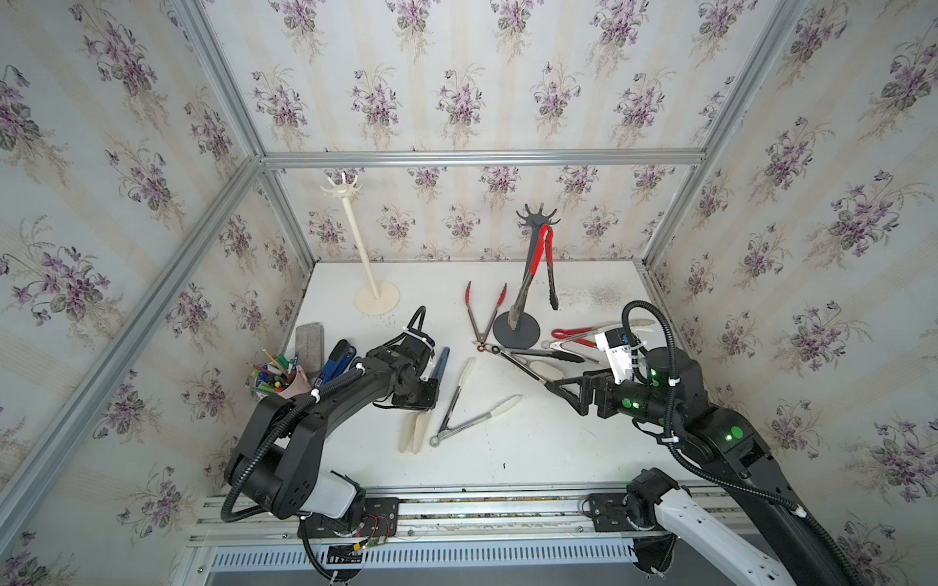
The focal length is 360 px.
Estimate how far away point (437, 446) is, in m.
0.834
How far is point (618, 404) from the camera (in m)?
0.588
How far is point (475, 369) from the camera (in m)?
0.970
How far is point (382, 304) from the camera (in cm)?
112.2
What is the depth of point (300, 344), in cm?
98.3
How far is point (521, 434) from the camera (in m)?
0.865
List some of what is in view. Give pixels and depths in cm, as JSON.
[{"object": "grey whiteboard eraser", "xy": [309, 338], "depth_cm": 99.6}, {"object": "cream utensil rack stand", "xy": [373, 297], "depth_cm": 112.1}, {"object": "red tipped steel tongs", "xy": [480, 336], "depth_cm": 102.5}, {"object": "cream tipped steel tongs", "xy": [444, 430], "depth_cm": 84.5}]
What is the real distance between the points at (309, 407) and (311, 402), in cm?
0.9
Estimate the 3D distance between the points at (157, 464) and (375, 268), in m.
0.764
